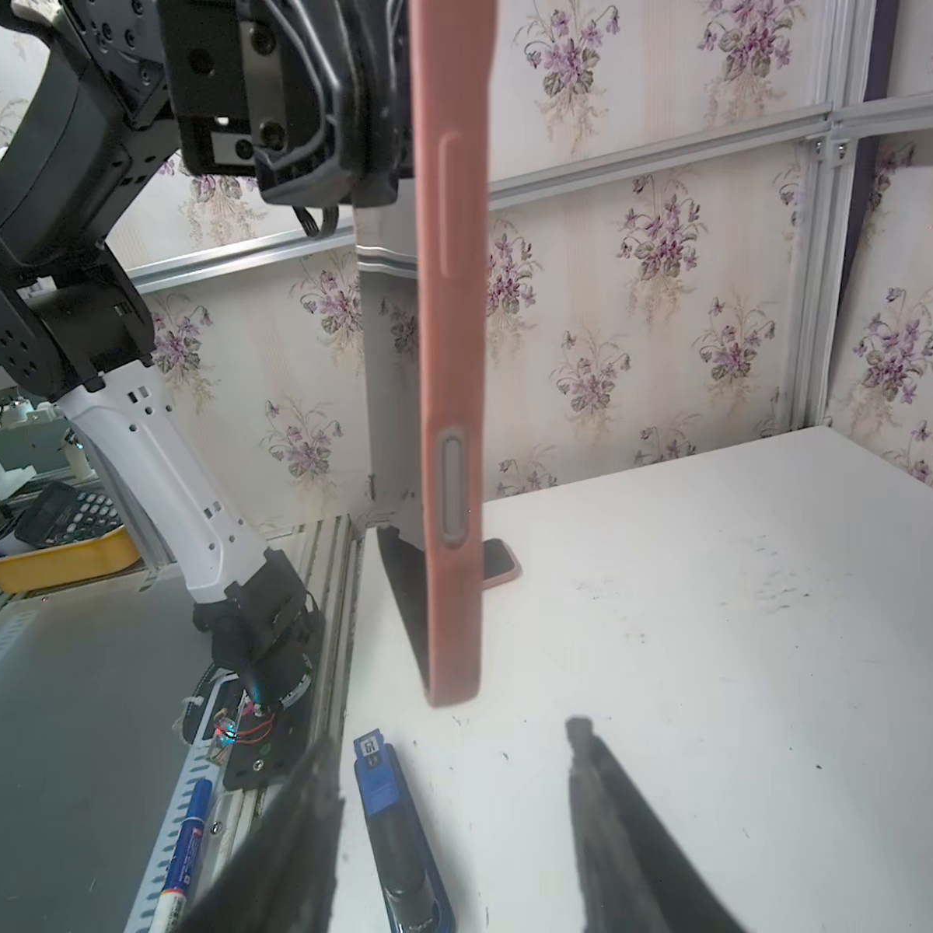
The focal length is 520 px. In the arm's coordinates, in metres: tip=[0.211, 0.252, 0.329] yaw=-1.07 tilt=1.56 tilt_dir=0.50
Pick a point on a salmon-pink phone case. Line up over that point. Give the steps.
Salmon-pink phone case: pixel (452, 347)
Going straight down, the gripper lands: below the picture
Offset right in the picture ≈ 0.013 m
Offset up in the picture ≈ 0.019 m
Picture right, in the arm's axes = (cos(yaw), sin(yaw)) = (cos(-1.07), sin(-1.07)) = (0.480, -0.877)
Picture up, in the arm's axes = (-sin(yaw), cos(yaw)) = (0.877, 0.480)
Move = offset right × picture right + offset up × picture up = 0.013 × (0.480, -0.877) + 0.019 × (0.877, 0.480) = (0.023, -0.002) m
Goal = tip + move = (0.211, 0.252) + (0.023, -0.002) = (0.234, 0.250) m
Distance to move = √(0.023² + (-0.002)²) = 0.023 m
Already lined up (within 0.02 m)? 0.023 ≥ 0.02, so no
